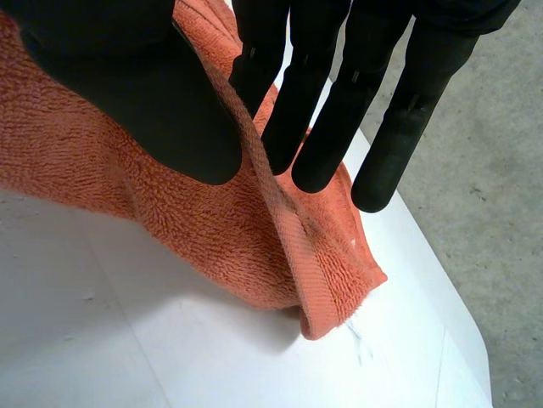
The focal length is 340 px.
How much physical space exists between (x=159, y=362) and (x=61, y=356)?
3.8 cm

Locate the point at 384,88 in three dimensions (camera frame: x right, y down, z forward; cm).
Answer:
(20.1, -19.4, 57.5)

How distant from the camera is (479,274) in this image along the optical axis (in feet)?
1.83

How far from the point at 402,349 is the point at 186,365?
233mm

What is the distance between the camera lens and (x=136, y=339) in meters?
0.14

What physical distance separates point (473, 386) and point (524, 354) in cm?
22.5

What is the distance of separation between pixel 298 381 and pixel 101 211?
0.468 ft

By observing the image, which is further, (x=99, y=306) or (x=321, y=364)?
(x=321, y=364)

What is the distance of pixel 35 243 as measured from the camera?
0.418 ft

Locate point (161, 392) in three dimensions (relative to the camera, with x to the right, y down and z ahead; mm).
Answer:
(-44, 78, 135)

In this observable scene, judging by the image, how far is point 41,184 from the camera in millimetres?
133

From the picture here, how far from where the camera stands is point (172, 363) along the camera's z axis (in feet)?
0.47

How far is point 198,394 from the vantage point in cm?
14.6

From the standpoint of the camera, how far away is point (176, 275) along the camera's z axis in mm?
166

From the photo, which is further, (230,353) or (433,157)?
(433,157)

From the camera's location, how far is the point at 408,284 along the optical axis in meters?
0.40

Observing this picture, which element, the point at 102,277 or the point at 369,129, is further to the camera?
the point at 369,129
